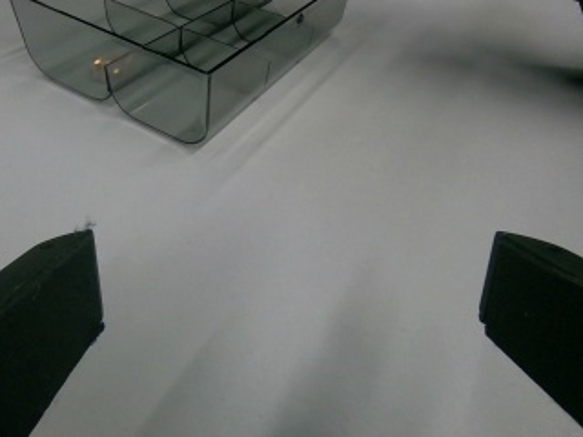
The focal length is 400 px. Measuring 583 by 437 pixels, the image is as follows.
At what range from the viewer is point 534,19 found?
1.351 feet

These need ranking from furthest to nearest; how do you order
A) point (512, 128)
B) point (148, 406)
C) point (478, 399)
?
point (512, 128)
point (478, 399)
point (148, 406)

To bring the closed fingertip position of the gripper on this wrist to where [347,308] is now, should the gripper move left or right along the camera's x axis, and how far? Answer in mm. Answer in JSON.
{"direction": "right", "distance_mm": 22}

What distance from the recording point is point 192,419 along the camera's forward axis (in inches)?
4.76

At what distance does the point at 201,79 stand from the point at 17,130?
0.103m

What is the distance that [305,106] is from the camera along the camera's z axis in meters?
0.245

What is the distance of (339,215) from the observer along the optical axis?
0.190 metres

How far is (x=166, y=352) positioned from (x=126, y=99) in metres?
0.137

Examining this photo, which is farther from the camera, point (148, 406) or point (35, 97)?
point (35, 97)

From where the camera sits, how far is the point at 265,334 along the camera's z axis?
5.67 inches

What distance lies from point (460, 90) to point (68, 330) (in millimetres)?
295

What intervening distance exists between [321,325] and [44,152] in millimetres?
153

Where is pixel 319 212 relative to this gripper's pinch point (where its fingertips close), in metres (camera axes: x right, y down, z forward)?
(0.014, -0.011, 0.075)

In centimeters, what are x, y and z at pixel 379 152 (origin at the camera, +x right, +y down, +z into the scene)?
(4.9, -3.7, 22.8)

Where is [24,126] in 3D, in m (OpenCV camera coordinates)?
(-0.137, -0.047, 0.190)

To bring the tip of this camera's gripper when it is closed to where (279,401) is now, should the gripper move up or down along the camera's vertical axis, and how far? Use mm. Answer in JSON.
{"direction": "down", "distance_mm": 53}

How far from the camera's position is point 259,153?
0.683ft

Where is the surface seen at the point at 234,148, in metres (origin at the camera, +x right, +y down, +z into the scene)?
(-0.031, -0.037, 0.207)

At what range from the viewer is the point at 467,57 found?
329 mm

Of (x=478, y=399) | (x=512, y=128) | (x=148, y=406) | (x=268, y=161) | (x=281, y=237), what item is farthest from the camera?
(x=512, y=128)

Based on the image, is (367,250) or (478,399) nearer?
(478,399)

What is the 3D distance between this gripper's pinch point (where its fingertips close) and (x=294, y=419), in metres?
0.059

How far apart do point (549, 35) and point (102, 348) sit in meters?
0.452

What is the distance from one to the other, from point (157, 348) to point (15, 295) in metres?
0.083

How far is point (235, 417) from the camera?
0.124m

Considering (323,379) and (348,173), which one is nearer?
(323,379)

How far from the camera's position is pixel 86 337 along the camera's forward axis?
3.02 inches
